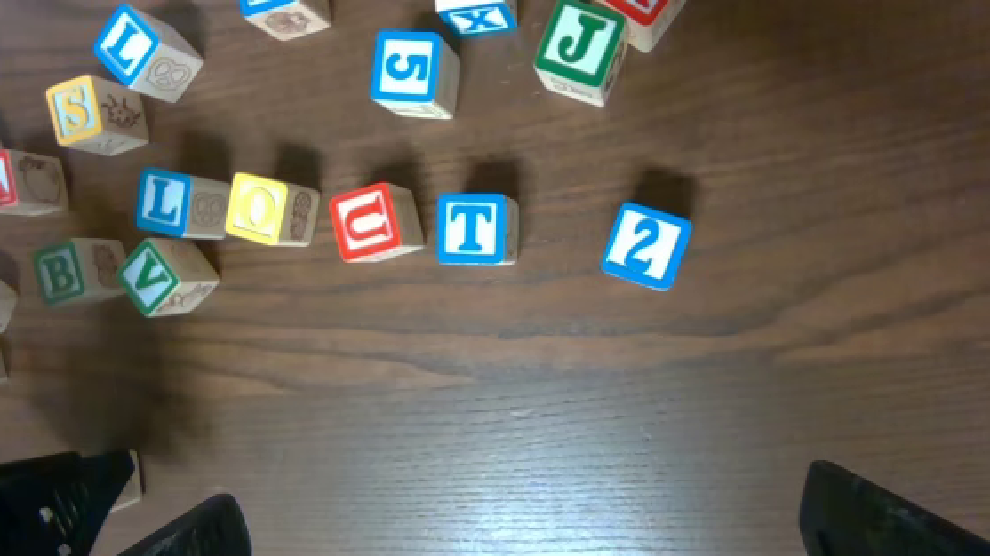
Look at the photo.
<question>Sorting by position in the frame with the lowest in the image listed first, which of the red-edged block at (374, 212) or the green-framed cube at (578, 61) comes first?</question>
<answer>The red-edged block.</answer>
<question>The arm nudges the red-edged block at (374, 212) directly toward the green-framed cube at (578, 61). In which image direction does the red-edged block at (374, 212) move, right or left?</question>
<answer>Right.</answer>
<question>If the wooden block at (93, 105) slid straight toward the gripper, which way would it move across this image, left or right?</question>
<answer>Right.</answer>
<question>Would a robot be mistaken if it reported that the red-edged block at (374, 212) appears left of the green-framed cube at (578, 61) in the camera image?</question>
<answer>No.</answer>
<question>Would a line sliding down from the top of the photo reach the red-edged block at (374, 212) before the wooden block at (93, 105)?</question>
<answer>No.</answer>
